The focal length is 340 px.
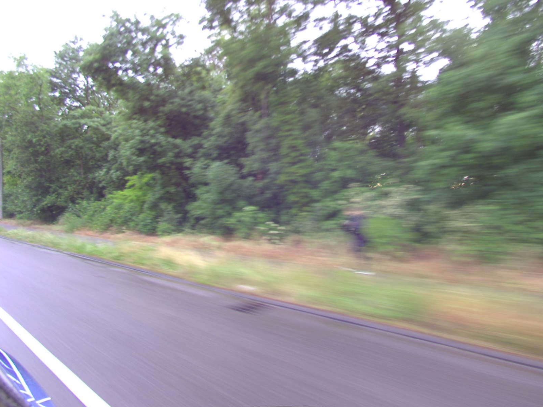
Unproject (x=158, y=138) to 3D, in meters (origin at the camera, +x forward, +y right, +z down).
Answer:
(20.72, -6.78, -3.79)

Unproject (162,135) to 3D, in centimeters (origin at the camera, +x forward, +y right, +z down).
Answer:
(2207, -701, -428)

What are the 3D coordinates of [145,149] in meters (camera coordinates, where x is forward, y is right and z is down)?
(20.29, -7.45, -3.13)

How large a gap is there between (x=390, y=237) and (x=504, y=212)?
2.84m

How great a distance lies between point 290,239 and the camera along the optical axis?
1458cm

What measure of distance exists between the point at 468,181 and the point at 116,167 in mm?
28560

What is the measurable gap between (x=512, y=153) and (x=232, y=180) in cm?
1147

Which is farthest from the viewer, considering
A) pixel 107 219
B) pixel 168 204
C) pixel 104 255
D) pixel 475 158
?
pixel 107 219

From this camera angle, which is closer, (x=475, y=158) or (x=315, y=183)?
(x=475, y=158)

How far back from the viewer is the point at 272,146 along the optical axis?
17522mm

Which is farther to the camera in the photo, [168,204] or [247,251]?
[168,204]

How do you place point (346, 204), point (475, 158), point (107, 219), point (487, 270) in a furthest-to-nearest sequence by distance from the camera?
point (107, 219) → point (346, 204) → point (475, 158) → point (487, 270)

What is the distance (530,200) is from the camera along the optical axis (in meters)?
8.54

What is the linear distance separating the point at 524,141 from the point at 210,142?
16301mm

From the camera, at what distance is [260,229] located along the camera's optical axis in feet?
47.7

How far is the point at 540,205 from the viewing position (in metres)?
8.33

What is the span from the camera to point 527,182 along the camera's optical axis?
340 inches

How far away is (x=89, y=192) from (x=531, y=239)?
1402 inches

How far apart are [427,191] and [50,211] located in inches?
1332

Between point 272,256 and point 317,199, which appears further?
point 317,199

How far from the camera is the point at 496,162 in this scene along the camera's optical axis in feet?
29.6

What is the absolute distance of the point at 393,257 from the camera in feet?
32.4

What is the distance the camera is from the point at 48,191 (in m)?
35.0
